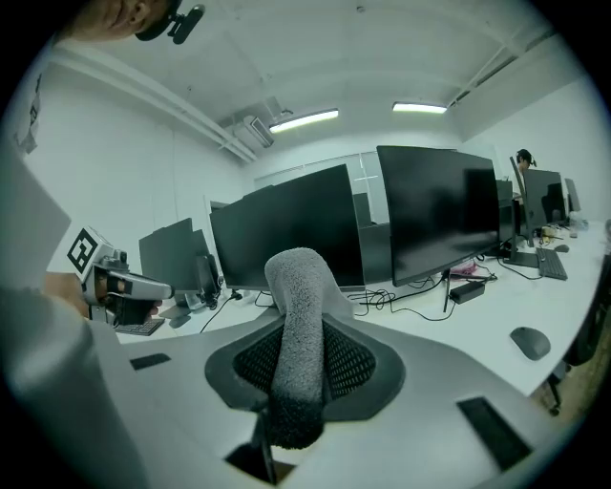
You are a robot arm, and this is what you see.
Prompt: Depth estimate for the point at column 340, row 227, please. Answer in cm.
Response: 34.8 centimetres

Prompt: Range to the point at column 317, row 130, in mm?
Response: 2672 millimetres

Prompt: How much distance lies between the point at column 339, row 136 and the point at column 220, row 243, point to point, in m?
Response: 3.272 metres

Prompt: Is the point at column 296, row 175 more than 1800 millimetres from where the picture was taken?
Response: Yes

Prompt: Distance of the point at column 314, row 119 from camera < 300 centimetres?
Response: Yes

